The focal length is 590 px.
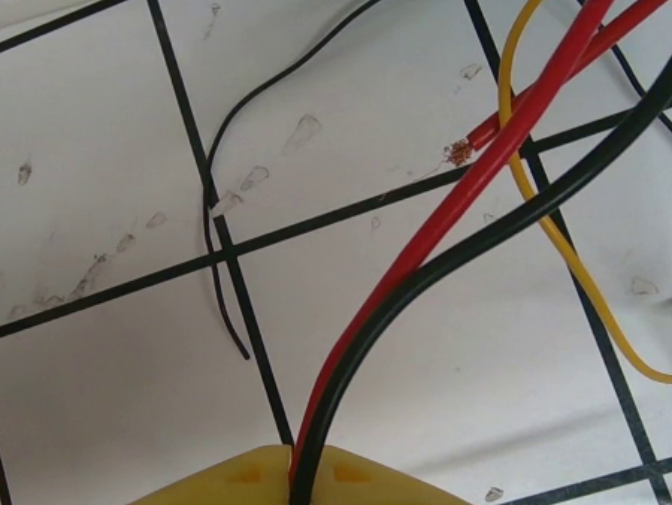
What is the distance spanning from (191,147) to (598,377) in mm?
146

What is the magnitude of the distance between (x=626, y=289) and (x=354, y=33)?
0.116 metres

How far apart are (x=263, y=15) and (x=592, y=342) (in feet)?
0.484

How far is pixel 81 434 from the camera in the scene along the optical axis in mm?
189

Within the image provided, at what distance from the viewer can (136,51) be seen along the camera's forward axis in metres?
0.201

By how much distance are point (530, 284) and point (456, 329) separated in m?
0.026

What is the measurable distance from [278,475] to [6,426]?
0.158m

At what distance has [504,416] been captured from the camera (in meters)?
0.181

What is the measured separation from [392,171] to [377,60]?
0.122ft

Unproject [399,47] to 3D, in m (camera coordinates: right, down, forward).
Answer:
(0.020, -0.067, 0.195)

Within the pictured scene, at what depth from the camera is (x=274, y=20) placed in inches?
7.82

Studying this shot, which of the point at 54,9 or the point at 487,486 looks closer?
the point at 487,486

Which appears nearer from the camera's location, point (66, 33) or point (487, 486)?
point (487, 486)

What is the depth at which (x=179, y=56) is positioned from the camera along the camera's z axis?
7.87 inches

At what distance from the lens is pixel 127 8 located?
0.203 m

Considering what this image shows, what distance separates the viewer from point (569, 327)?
0.598ft

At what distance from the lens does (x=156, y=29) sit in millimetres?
201

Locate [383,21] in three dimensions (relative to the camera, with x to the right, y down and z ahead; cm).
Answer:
(1.5, -7.5, 19.6)

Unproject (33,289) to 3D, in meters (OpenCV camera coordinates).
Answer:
(-0.105, 0.013, 0.195)

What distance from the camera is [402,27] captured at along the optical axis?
19.5cm
